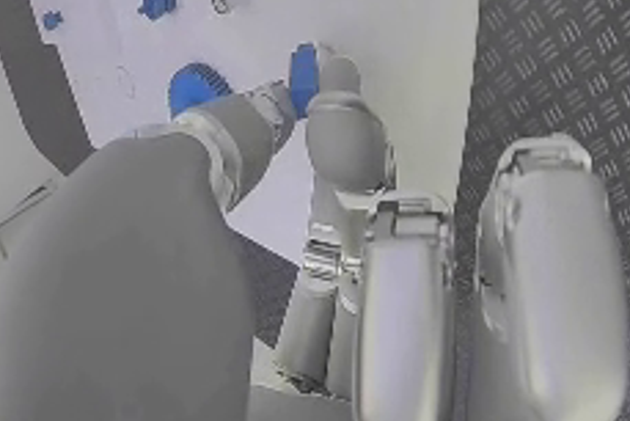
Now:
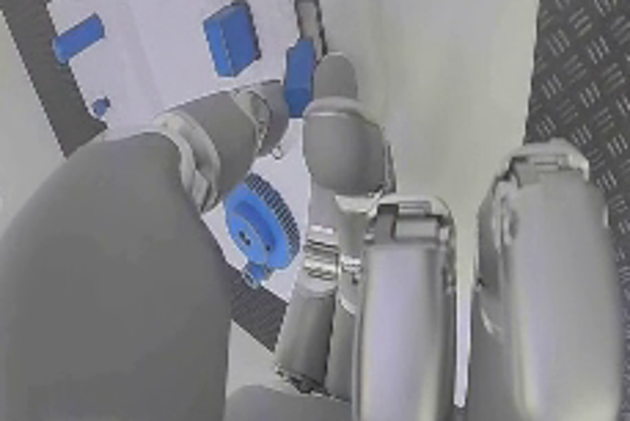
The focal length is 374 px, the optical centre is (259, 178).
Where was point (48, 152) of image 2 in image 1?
[8, 127]
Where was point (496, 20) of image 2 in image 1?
out of view
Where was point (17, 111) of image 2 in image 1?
out of view
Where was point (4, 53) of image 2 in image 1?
out of view
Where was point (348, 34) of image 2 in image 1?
out of view
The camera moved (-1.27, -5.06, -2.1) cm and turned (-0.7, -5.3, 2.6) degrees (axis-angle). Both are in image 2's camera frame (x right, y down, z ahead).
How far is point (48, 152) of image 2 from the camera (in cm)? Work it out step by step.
In image 1: (8, 127)
Lens distortion: too large to triangulate
Estimated depth ~ 142.9 cm
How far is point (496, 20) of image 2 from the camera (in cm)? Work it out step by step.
In image 1: out of view, so can't triangulate
Estimated depth ~ 9.3 cm
